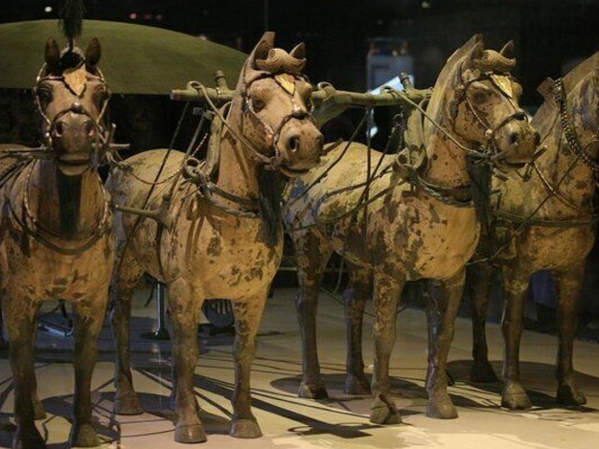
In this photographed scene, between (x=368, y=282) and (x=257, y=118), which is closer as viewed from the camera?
(x=257, y=118)

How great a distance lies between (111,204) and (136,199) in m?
1.08

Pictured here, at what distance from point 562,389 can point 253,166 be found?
275 cm

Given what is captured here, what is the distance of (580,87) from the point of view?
7869mm

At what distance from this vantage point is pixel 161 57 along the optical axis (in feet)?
29.6

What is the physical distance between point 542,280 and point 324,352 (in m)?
2.54

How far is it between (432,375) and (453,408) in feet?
0.84

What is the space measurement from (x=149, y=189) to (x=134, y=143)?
112 inches

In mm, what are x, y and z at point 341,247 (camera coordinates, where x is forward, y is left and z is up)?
(7859, -267, -146)

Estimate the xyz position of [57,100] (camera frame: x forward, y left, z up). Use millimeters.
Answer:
(5848, 1141, 586)

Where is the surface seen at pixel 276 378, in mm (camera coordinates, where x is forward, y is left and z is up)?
(8881, 164, -1102)

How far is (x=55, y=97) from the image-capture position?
586 centimetres

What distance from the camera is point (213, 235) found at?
664 cm

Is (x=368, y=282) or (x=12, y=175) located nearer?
(x=12, y=175)

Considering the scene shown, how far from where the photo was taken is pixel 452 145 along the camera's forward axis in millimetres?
7149

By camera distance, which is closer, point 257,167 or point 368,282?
point 257,167

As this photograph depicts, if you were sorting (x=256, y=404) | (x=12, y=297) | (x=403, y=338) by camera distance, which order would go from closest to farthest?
(x=12, y=297)
(x=256, y=404)
(x=403, y=338)

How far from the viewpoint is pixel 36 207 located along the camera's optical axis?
617cm

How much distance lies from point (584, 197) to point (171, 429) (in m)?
2.98

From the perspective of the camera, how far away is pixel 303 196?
26.8ft

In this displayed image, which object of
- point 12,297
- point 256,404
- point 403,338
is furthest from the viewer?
point 403,338

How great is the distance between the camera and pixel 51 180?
6.11 meters

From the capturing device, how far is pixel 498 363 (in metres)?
9.67
